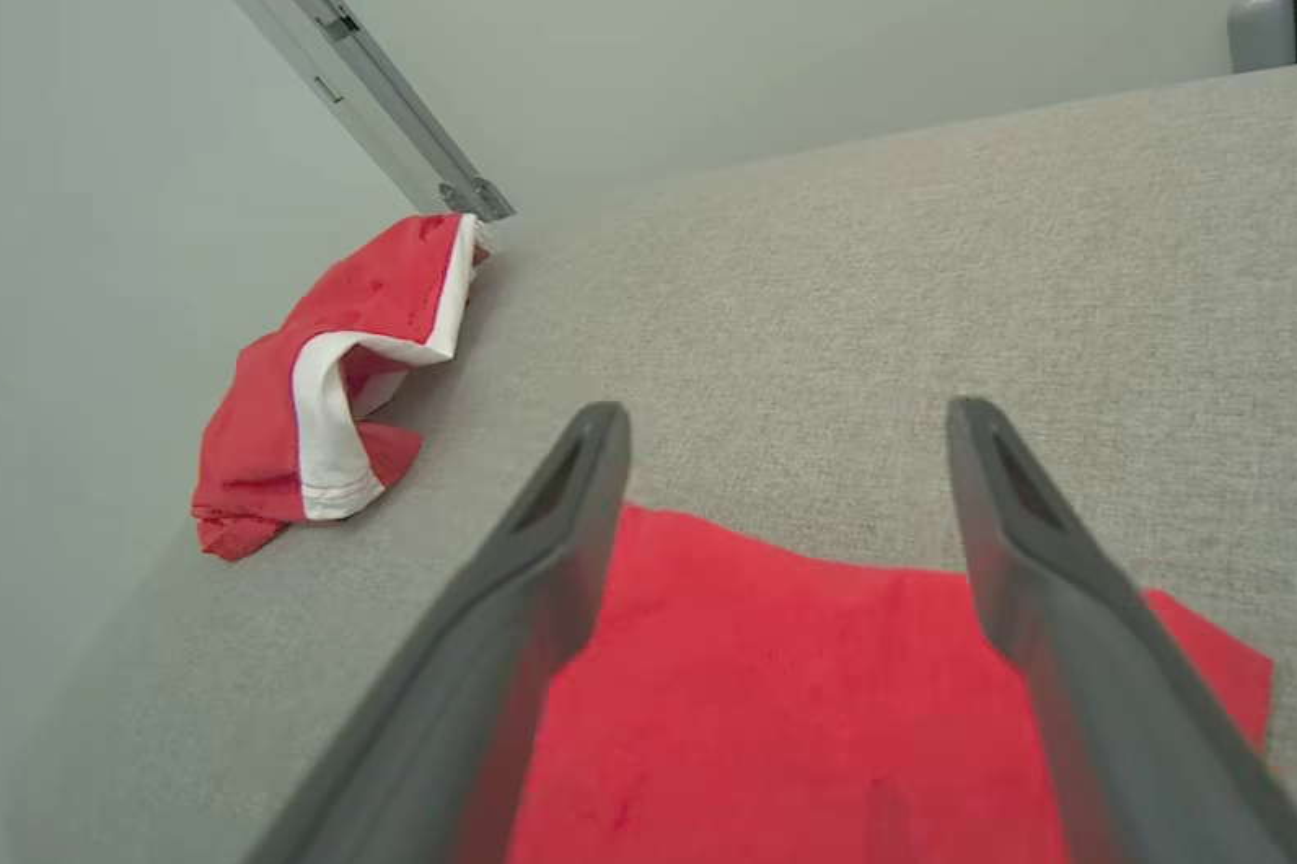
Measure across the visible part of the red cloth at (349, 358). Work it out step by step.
Actual size ≈ 21.0 cm
Endpoints: (263, 543), (415, 217)
Size in pixels = √((415 − 263)² + (543 − 217)²) = 360 px
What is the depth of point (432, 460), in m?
0.40
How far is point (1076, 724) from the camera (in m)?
0.07
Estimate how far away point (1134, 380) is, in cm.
24.5
